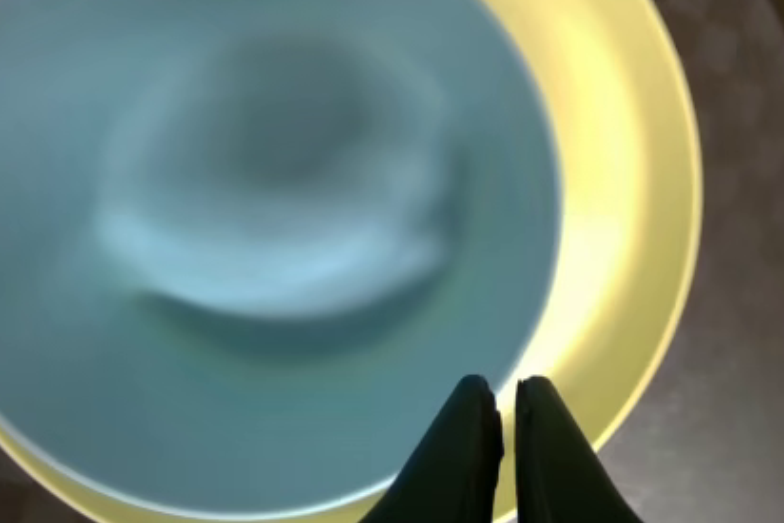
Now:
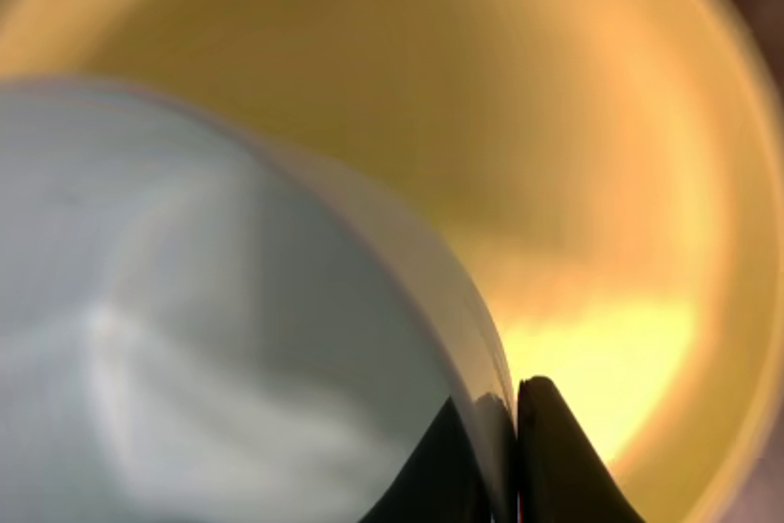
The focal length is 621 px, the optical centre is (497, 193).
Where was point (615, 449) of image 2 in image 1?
[557, 374]
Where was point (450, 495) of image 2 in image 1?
on the gripper
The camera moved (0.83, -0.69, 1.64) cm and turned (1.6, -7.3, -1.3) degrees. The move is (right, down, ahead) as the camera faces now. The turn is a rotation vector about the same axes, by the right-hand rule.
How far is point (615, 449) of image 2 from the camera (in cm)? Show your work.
In image 1: (557, 374)
Lens distortion: small
With the camera's turn undone = (557, 374) rotated by (-1.6, 7.3, 1.3) degrees = (635, 399)
Parallax in y = 399 - 449 = -50 px
Pixels from centre = 399 - 193 = 206 px
Depth = (focal length × move down - pixels from centre × move ahead) / parallax = (621 × (-0.69) - 206 × 1.64) / (-50) = (-428.49 - 337.84) / (-50) = -766.33 / (-50) = 15.3 cm
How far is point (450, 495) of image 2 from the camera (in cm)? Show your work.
In image 1: it moves with the camera, so can't triangulate
Depth by eye ≈ 6.0 cm
